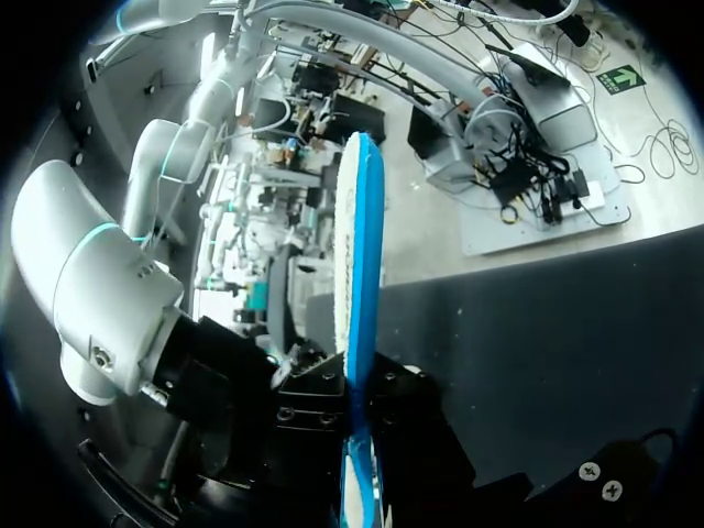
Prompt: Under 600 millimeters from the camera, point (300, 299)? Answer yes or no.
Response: No

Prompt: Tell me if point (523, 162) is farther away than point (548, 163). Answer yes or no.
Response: Yes

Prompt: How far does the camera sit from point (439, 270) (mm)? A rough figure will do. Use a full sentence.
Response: The range from the camera to point (439, 270) is 1248 millimeters.

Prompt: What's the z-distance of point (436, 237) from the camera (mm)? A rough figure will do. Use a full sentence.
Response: The scene depth at point (436, 237) is 1297 millimeters.

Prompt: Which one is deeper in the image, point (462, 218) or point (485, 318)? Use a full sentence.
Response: Comparing point (462, 218) and point (485, 318), the more distant object is point (462, 218).

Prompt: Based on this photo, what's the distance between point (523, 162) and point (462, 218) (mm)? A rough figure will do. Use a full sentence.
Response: The straight-line distance between point (523, 162) and point (462, 218) is 417 millimeters.

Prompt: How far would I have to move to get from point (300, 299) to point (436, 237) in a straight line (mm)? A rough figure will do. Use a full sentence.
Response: The Euclidean distance from point (300, 299) to point (436, 237) measures 918 millimeters.

